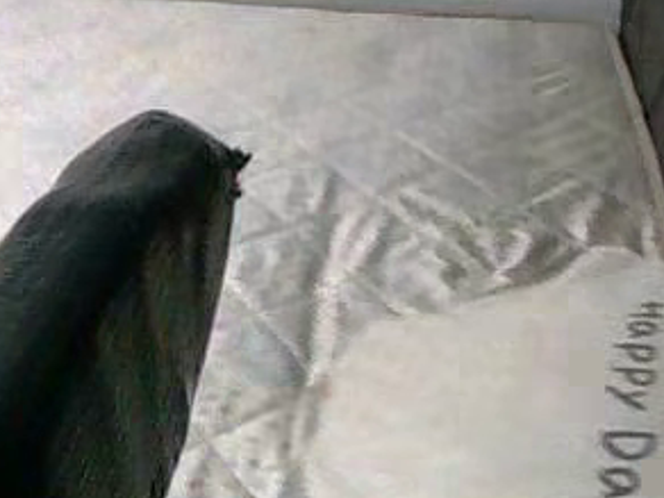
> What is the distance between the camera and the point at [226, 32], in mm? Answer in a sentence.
Seen from the camera, the point at [226, 32] lies at a depth of 1199 mm.
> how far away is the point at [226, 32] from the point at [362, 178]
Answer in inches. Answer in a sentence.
The direct distance between the point at [362, 178] and the point at [226, 32] works out to 15.8 in.
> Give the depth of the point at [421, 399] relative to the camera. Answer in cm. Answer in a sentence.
The camera is separated from the point at [421, 399] by 47.8 cm.
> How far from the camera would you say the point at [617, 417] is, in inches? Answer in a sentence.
Along the camera's viewing axis, the point at [617, 417] is 16.4 in out.
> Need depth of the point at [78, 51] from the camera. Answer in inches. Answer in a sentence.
Along the camera's viewing axis, the point at [78, 51] is 45.6 in out.
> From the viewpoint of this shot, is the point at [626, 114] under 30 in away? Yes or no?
no
